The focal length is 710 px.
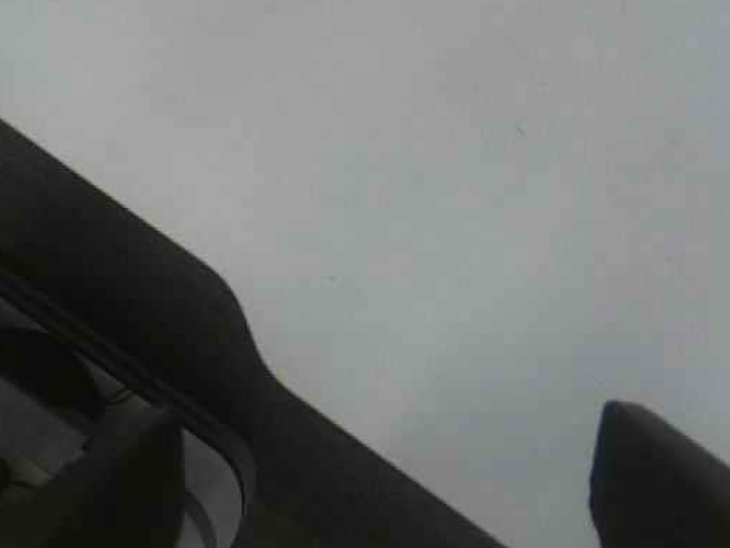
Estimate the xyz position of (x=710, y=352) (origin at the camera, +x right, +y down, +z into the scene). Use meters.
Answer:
(0.161, 0.037, 0.329)

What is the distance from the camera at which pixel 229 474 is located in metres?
0.766

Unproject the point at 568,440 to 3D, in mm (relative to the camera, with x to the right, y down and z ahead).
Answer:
(93, 76, 323)

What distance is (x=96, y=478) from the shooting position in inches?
3.61

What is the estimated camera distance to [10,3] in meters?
0.328

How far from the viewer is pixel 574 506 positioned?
0.322m

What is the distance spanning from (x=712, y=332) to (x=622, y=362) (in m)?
0.045

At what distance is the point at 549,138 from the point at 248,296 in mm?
158

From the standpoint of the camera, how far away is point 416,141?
1.081 ft

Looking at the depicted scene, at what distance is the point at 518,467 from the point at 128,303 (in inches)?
32.97

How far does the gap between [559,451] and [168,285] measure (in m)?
0.822

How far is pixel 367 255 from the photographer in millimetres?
326

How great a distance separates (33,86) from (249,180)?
0.104 meters

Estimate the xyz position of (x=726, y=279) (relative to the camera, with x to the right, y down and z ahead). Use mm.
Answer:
(170, 3, 332)

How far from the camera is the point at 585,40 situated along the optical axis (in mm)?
335

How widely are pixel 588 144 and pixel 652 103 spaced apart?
0.037 meters

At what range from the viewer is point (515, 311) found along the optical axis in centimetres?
32.6

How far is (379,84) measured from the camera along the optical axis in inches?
12.99

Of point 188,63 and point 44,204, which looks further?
point 44,204

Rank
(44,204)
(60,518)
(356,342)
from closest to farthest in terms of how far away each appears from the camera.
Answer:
(60,518)
(356,342)
(44,204)

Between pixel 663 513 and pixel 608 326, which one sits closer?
pixel 663 513

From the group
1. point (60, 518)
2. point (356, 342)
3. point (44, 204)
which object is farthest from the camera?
point (44, 204)

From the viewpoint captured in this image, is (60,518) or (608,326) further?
(608,326)
